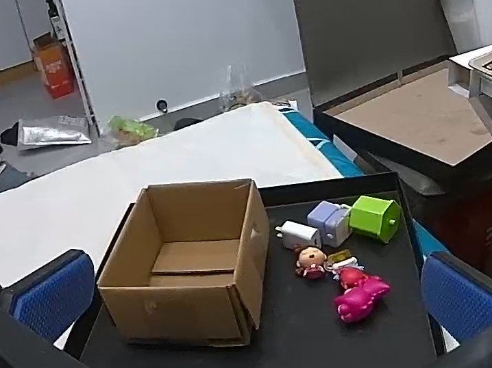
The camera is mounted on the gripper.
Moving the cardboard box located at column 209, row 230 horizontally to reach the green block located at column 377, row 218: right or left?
right
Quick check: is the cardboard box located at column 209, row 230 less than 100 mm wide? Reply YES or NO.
NO
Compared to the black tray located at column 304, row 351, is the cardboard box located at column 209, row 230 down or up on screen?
up
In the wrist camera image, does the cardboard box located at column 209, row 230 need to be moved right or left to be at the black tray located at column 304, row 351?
right
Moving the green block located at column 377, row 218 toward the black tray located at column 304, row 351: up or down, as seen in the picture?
down
